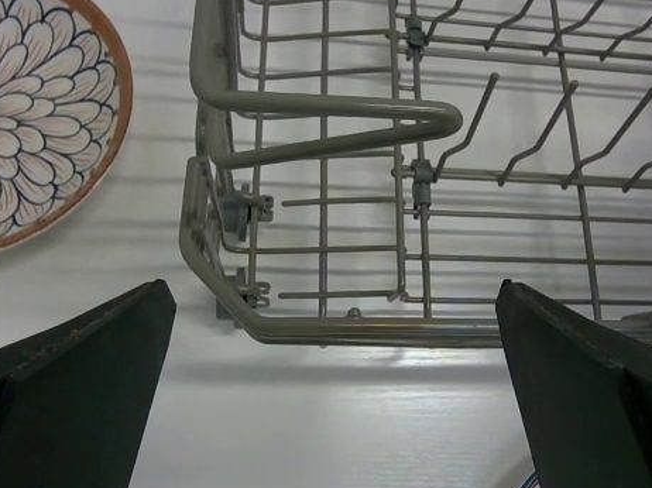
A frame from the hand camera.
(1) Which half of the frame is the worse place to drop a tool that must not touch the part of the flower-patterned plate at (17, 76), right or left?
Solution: left
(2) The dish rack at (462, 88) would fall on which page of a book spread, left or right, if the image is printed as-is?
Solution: right
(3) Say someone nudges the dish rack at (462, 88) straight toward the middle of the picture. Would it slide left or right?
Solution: left
